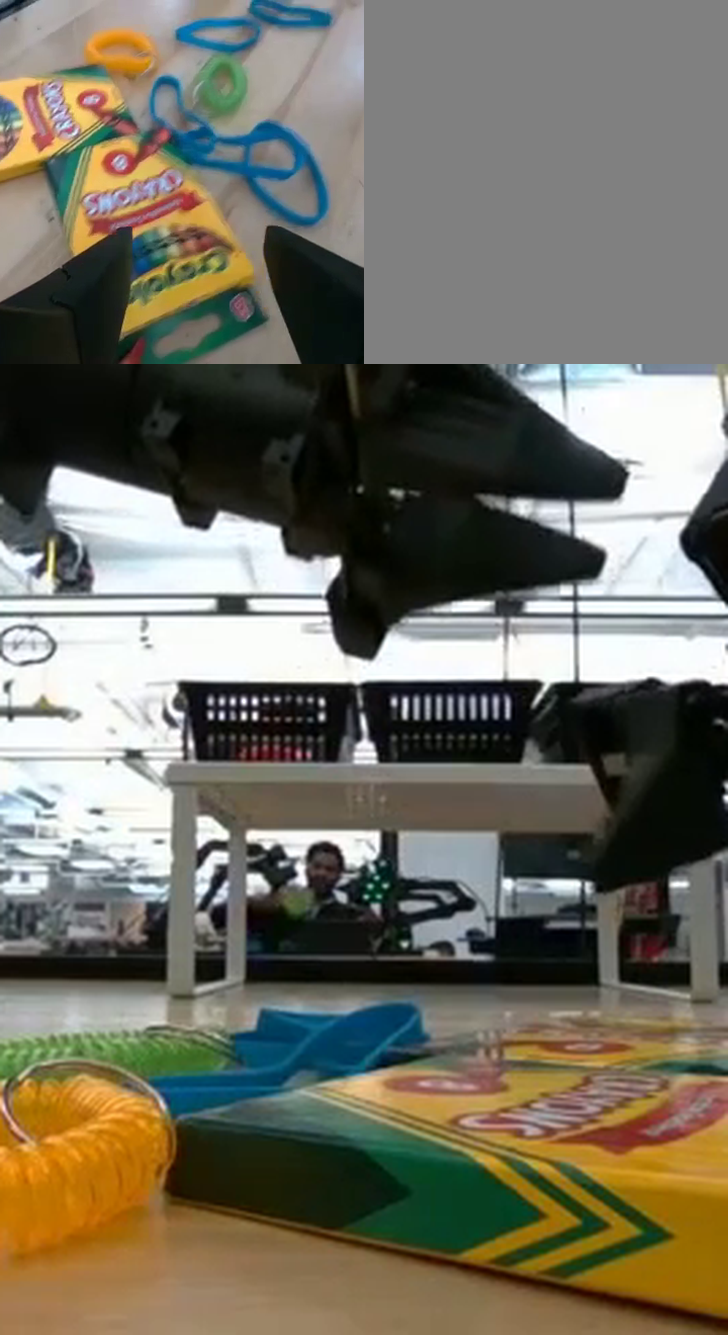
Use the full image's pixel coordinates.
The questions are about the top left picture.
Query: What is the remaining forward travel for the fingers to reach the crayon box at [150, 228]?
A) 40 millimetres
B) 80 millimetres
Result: A) 40 millimetres
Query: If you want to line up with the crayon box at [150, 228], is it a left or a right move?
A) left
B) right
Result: A) left
